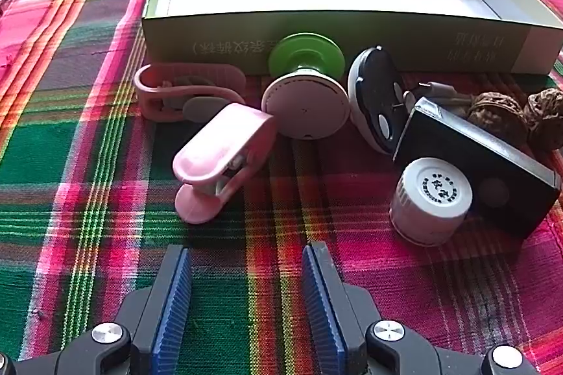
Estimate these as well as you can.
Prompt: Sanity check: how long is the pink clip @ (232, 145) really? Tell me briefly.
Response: It comes to about 4.5 centimeters.

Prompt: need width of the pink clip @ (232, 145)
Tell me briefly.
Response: Something like 2.4 centimeters.

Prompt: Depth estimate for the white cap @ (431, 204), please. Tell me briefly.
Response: Looks like 11.9 centimeters.

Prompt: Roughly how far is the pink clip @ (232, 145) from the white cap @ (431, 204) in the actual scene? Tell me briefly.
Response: Best guess: 6.8 centimeters.

